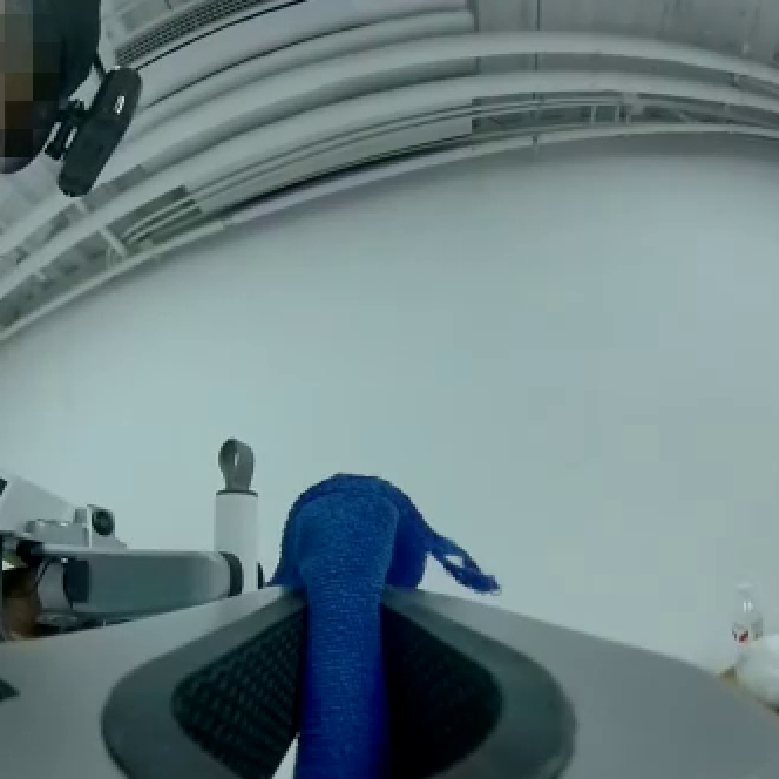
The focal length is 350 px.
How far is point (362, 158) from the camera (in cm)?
132.2
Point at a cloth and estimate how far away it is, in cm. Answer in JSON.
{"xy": [341, 611], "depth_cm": 9.3}
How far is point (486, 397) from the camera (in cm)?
90.4
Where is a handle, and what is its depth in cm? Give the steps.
Position in the image: (235, 519)
Edge pixels: (231, 439), (237, 559)
Span in pixels = sqrt((237 - 231)^2 + (559 - 439)^2) = 120 px
True span: about 6.2 cm
Depth = focal length * true span / span in pixels = 350 * 6.2 / 120 = 18.1 cm
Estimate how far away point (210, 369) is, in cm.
117.4
